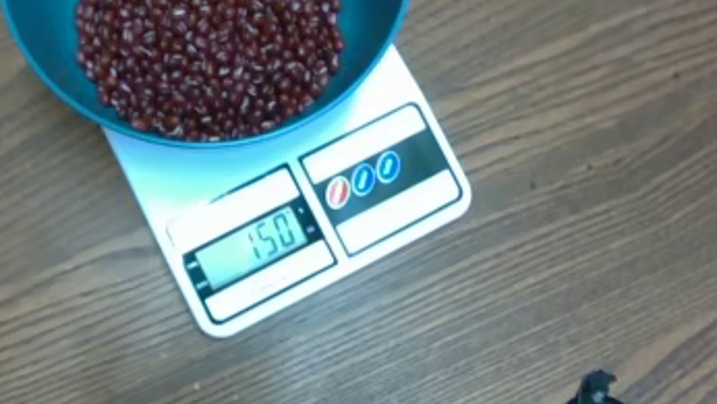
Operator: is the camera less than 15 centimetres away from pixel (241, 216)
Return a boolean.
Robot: false
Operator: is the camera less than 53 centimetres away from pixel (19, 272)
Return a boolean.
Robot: true
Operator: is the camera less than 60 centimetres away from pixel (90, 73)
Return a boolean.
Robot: true
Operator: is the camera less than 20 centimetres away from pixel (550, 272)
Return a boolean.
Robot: false
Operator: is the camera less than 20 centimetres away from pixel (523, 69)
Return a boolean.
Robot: false
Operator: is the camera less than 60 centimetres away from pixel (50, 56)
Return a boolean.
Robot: true
